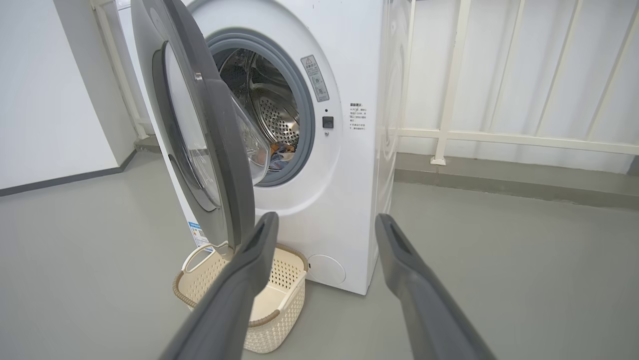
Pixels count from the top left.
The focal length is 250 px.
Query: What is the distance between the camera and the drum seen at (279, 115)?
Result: 31.1 inches
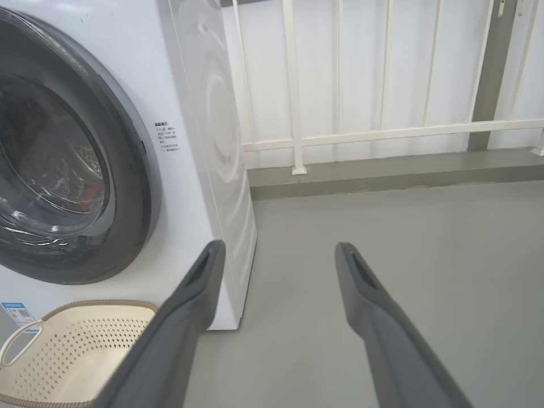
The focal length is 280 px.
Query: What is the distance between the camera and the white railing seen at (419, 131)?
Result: 45.3 inches
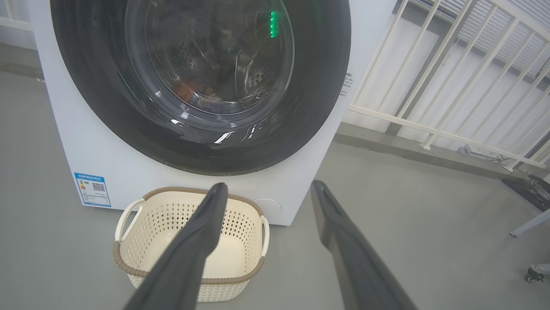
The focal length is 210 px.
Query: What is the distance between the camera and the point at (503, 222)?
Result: 42.7 inches
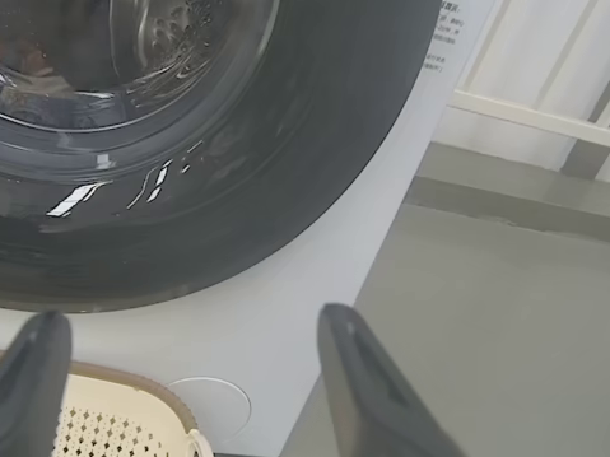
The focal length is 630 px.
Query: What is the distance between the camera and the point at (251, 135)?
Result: 16.1 inches
